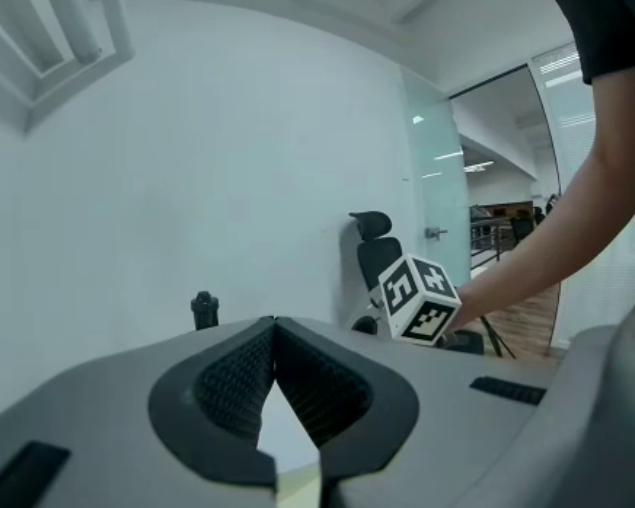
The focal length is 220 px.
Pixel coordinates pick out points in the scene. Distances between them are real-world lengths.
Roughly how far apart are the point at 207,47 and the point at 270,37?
1.478ft

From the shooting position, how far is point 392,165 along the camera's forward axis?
1601mm

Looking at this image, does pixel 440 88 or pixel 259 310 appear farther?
pixel 440 88

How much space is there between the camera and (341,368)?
7.9 centimetres

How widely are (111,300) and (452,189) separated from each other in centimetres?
284.4

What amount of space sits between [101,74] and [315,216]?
138.0 cm

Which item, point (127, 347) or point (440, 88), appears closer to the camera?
point (127, 347)

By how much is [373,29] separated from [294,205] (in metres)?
2.21

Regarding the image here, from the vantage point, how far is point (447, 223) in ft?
6.84

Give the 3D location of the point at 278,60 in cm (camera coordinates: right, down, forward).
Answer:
(-19.3, -118.8, 102.7)

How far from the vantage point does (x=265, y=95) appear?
1006mm

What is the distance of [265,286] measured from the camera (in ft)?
3.60

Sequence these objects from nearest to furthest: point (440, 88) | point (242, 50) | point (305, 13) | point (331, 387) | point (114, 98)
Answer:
point (331, 387), point (114, 98), point (242, 50), point (305, 13), point (440, 88)

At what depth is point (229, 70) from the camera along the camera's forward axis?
871mm

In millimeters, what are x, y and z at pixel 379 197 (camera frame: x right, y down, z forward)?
(446, -391, 1528)

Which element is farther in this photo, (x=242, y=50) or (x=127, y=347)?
(x=242, y=50)

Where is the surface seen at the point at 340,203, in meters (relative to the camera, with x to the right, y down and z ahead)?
(0.143, -0.308, 1.331)

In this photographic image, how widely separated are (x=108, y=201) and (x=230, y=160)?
1.968ft

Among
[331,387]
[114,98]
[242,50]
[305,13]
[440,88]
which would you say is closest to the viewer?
[331,387]

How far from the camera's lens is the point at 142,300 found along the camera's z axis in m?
0.78

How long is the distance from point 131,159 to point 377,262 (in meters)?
1.33

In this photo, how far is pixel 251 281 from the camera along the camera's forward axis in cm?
105.2

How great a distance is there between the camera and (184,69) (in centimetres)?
73.9
